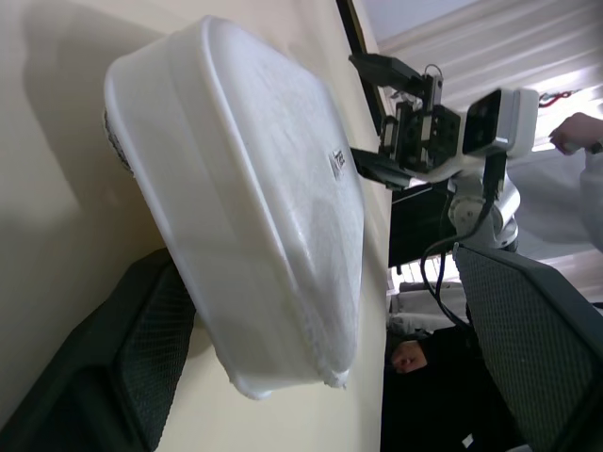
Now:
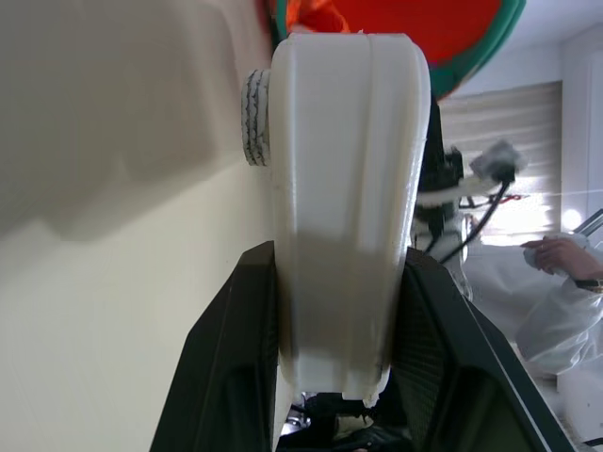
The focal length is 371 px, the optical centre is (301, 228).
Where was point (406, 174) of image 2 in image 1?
moved
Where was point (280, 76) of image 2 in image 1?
moved
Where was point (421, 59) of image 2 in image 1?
moved
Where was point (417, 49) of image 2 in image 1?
moved
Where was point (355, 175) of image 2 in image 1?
moved
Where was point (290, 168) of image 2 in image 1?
moved
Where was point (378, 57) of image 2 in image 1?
moved
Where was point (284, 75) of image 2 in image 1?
moved
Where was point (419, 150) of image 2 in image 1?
moved
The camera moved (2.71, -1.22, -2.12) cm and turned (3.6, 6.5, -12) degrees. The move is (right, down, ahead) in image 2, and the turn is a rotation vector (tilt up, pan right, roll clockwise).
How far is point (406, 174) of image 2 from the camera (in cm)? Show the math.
In image 1: it moved, so can't triangulate
Depth by eye ~ 6.9 cm
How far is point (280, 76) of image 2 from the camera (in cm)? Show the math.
In image 1: it moved, so can't triangulate
Depth by eye ~ 7.0 cm
